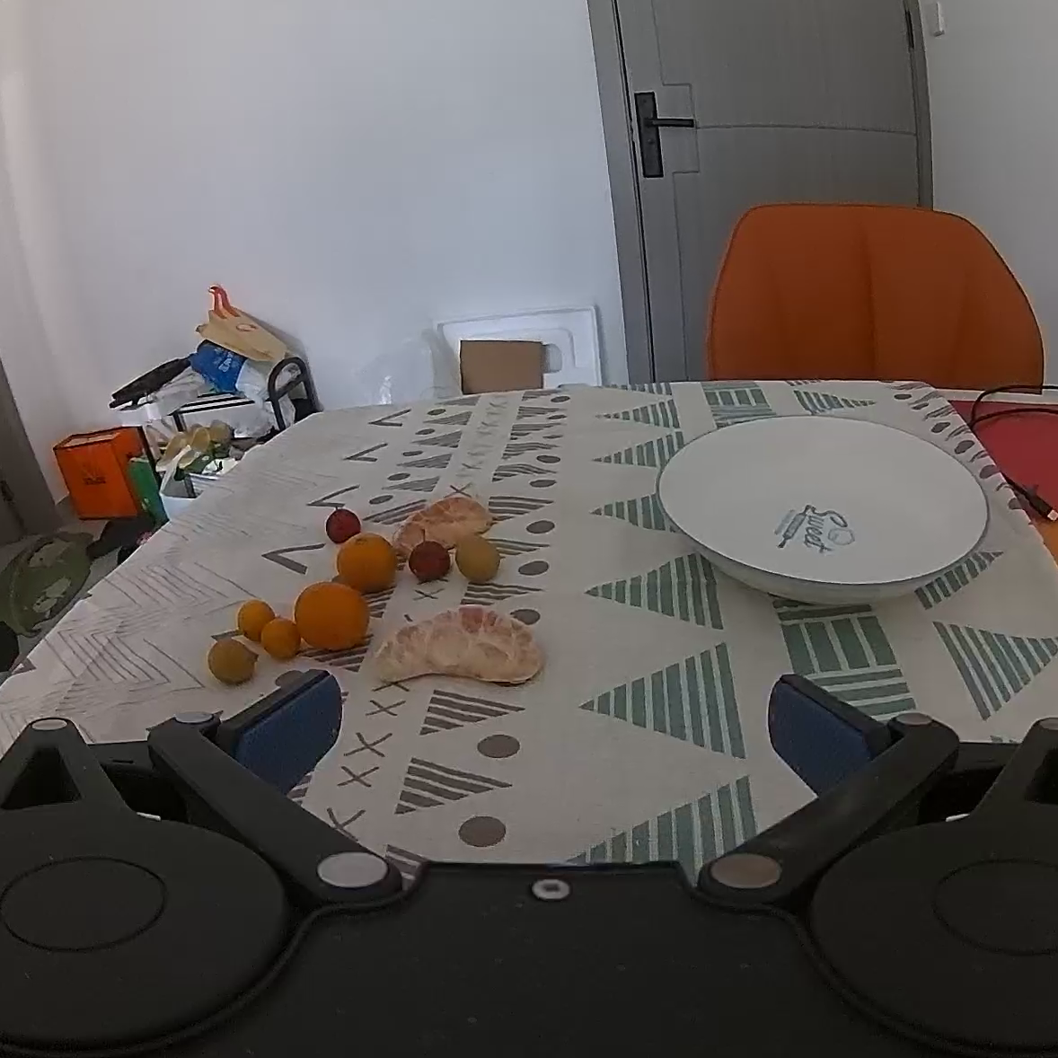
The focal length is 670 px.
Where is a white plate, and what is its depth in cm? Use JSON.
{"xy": [813, 509], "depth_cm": 41.9}
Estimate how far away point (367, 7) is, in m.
1.402
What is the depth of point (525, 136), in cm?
156.8
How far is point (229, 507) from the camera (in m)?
0.542
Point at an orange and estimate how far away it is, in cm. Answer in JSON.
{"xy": [330, 611], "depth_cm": 34.9}
